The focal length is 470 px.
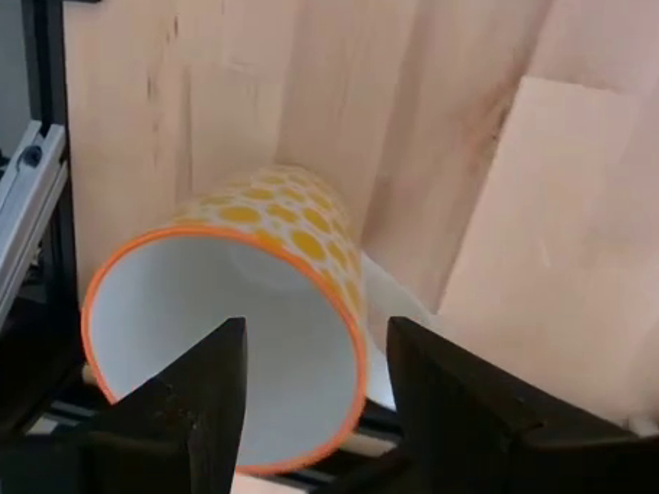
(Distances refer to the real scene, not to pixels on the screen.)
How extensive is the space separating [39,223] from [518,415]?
0.742 ft

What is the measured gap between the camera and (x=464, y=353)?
8.8cm

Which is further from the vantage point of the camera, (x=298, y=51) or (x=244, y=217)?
(x=298, y=51)

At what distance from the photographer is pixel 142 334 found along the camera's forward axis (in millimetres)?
149

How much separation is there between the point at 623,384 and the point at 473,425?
214 mm

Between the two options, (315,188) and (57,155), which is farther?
(57,155)

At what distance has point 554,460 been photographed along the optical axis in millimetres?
56

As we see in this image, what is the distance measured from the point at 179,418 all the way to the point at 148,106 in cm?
17.9

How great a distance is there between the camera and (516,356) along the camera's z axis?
0.793ft

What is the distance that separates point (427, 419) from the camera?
3.42 inches

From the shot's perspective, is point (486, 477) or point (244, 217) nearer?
point (486, 477)

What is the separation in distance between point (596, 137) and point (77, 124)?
0.223 metres

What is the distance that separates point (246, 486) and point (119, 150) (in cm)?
21.3

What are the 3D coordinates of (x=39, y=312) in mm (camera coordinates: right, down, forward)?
(-159, 36, 239)

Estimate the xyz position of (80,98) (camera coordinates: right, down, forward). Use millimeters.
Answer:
(-115, -68, 205)

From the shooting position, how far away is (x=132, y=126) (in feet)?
0.683

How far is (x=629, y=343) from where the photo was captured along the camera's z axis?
0.766ft

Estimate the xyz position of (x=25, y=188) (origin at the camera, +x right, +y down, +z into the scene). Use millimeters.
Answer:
(-142, -28, 204)

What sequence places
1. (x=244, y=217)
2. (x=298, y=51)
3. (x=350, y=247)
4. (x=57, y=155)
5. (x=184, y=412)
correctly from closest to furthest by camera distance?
(x=184, y=412), (x=244, y=217), (x=350, y=247), (x=298, y=51), (x=57, y=155)

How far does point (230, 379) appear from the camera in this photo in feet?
0.266

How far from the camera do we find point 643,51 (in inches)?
7.18

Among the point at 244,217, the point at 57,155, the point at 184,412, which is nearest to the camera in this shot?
the point at 184,412

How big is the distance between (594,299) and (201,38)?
0.681 ft
